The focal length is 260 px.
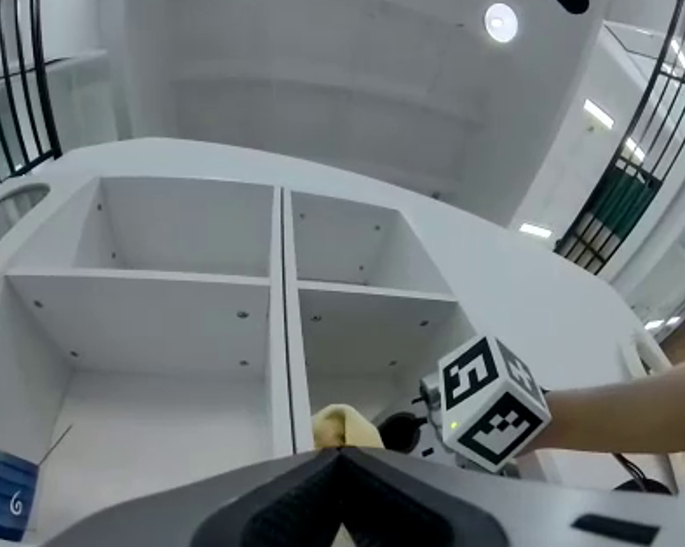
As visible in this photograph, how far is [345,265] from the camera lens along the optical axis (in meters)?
0.706

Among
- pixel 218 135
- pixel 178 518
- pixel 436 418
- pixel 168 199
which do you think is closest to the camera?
pixel 178 518

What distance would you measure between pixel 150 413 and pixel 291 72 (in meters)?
4.139

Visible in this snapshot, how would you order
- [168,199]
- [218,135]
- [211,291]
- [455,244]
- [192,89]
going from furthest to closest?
[218,135], [192,89], [455,244], [168,199], [211,291]

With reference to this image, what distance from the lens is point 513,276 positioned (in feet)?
3.410

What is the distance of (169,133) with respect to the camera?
3021mm

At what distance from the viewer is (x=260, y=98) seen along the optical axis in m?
3.319

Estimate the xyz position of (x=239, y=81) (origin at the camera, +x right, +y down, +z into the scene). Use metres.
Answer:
(-1.348, -2.658, 3.100)

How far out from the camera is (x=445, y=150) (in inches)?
157.58

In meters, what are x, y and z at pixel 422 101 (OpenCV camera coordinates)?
(1.171, -2.552, 3.544)

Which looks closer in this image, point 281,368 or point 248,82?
point 281,368

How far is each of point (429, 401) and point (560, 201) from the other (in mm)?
5515

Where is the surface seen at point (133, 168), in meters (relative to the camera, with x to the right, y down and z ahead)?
(-1.175, -0.642, 1.237)

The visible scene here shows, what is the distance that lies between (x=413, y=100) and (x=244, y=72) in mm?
2363

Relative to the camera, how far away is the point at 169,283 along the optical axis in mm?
284

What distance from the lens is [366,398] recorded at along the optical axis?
482mm

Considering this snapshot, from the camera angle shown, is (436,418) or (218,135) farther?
(218,135)

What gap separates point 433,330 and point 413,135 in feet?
13.774

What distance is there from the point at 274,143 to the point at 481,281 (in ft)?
12.383

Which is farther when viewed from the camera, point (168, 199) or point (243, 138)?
point (243, 138)

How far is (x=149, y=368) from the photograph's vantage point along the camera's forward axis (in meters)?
0.378

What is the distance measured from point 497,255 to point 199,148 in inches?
76.07

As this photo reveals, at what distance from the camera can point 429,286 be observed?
1.573ft
